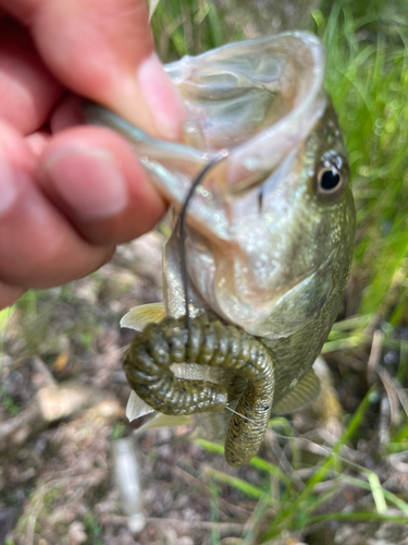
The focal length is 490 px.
[INFO] the soft plastic worm lure at pixel (201, 392) depth estimate: 13.5 centimetres.
